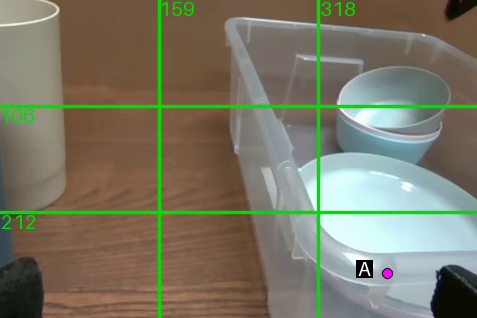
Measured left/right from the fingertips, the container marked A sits 0.058m to the right.
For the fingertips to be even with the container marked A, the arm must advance 0.046m.
